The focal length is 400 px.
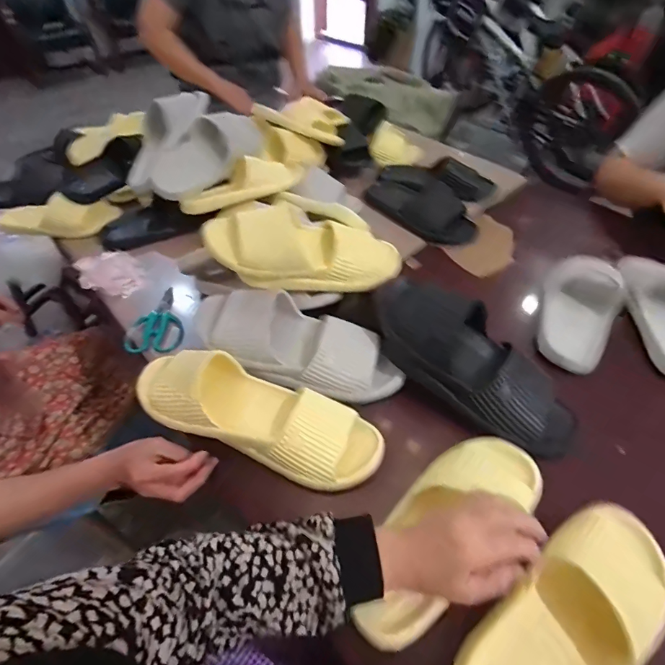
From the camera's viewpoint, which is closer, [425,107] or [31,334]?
[425,107]

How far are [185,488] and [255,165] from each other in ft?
2.103

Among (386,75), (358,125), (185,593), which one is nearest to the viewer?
(185,593)

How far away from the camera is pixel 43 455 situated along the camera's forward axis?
0.761 m

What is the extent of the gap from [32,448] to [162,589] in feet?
2.052

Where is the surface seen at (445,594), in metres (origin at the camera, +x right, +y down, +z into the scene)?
(0.098, 0.228, 0.352)

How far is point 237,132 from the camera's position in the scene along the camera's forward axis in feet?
2.728

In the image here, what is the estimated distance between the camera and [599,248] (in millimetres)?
1086

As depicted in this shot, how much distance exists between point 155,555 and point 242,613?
9.2cm

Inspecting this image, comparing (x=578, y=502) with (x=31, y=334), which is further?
(x=31, y=334)

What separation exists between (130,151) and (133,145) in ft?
0.061

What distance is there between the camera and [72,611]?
23.3 centimetres

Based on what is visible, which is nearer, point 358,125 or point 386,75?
point 358,125

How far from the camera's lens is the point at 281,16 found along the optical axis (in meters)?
1.330

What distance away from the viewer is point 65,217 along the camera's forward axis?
0.818 m

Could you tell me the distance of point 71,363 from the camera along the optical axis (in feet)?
3.081

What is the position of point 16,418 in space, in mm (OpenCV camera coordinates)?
(-595, 162, 761)

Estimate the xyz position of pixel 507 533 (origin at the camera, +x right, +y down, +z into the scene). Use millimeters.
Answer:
(158, 181, 364)

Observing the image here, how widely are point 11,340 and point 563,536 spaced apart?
6.599 ft

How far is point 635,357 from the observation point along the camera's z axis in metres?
0.621

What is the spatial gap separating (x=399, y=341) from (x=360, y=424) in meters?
0.148

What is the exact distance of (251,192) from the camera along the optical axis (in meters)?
0.813

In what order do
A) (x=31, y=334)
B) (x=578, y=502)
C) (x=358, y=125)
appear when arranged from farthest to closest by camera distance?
(x=31, y=334), (x=358, y=125), (x=578, y=502)
